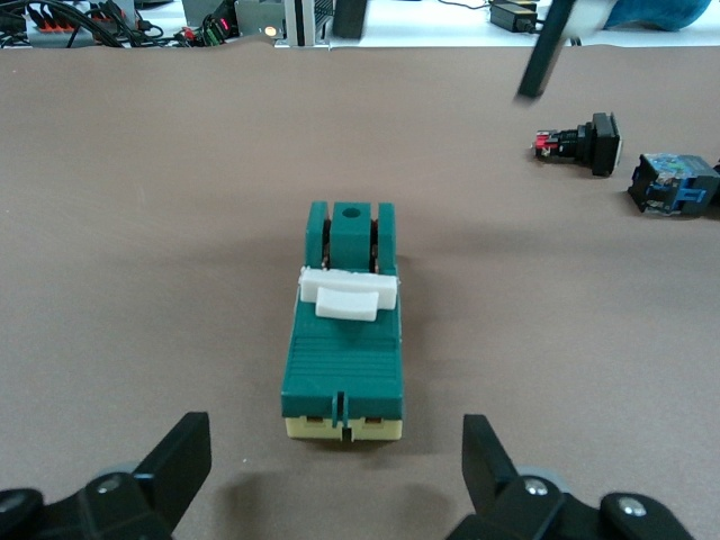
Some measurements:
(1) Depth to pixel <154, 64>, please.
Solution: 57.2 cm.
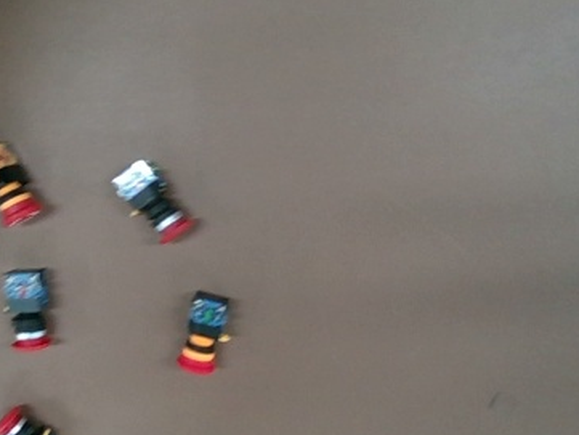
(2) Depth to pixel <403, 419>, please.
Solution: 63.7 cm.
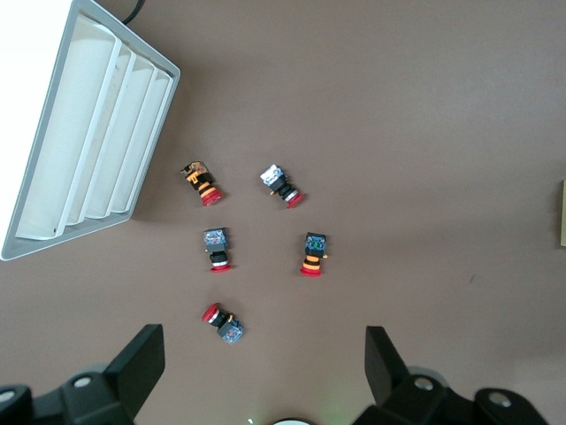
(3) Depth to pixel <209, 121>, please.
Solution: 60.4 cm.
